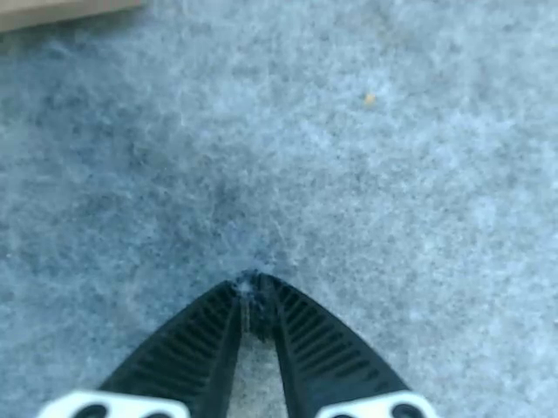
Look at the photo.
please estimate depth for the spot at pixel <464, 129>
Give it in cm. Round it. 11 centimeters.
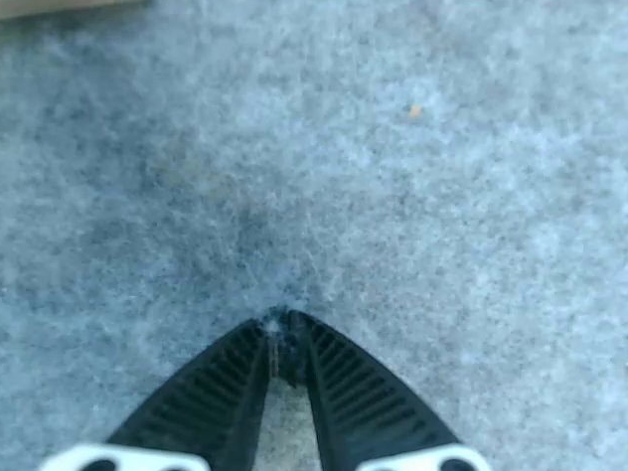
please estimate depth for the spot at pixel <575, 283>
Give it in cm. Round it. 11 centimeters.
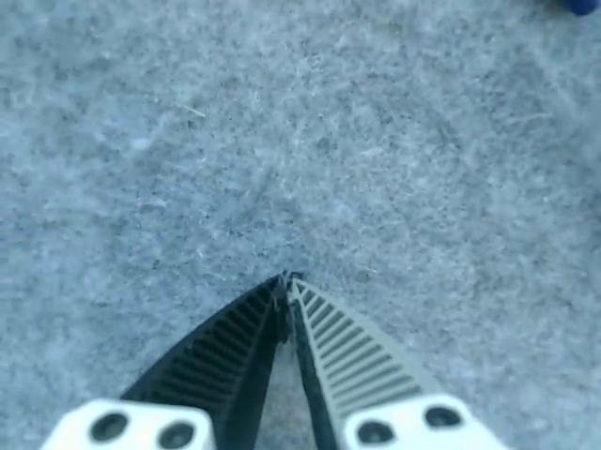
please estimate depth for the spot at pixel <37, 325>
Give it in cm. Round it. 13 centimeters.
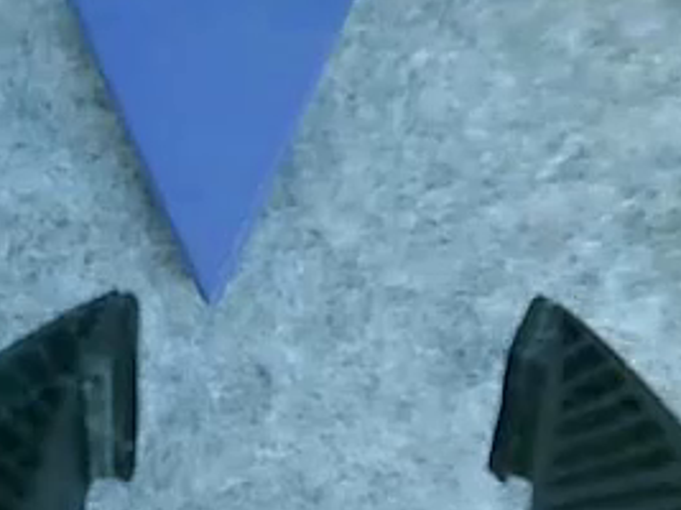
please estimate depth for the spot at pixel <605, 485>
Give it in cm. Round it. 10 centimeters.
